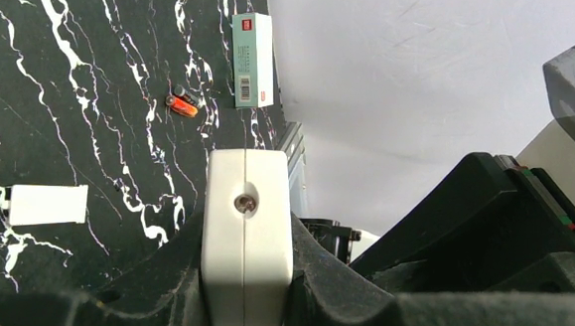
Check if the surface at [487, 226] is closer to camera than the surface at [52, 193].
yes
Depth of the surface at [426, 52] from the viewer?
It's 0.670 meters away.
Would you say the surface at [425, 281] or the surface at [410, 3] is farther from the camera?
The surface at [410, 3] is deeper.
